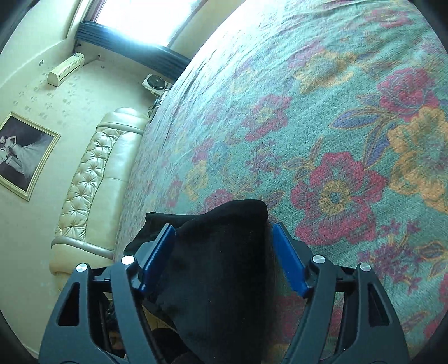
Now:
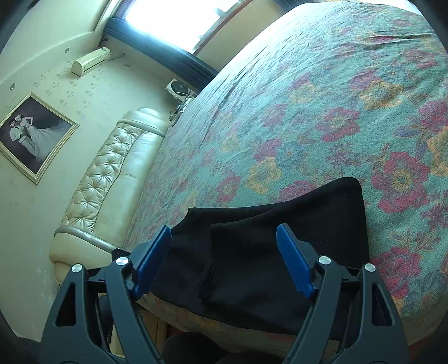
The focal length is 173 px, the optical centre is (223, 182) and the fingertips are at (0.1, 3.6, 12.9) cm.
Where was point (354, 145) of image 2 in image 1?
[277, 144]
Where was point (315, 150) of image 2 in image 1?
[237, 152]
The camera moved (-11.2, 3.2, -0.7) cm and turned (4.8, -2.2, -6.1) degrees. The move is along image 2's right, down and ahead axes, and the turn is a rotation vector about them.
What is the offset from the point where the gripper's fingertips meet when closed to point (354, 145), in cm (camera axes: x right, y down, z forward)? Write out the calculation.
In image 1: (277, 144)
Lens distortion: too large to triangulate
Estimated depth: about 18.3 cm
Right of the camera: about 18.0 cm
Down from the camera: about -5.1 cm
Offset = (right, down, depth) - fingertips = (18.0, -5.1, 18.3) - (0.1, 3.6, 12.9) = (17.9, -8.7, 5.4) cm
Between the fingers? no
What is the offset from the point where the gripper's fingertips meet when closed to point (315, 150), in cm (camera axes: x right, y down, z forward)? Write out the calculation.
In image 1: (237, 152)
Lens distortion: too large to triangulate
Estimated depth: about 24.0 cm
Right of the camera: about 14.3 cm
Down from the camera: about -5.1 cm
Offset = (right, down, depth) - fingertips = (14.3, -5.1, 24.0) - (0.1, 3.6, 12.9) = (14.2, -8.7, 11.1) cm
Between the fingers? no
